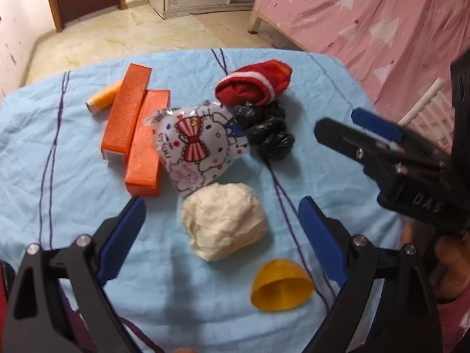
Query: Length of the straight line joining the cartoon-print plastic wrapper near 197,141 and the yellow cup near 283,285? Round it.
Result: 12 cm
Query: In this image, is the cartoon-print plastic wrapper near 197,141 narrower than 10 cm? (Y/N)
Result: Y
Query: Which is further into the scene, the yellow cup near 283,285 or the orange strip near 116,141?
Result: the orange strip
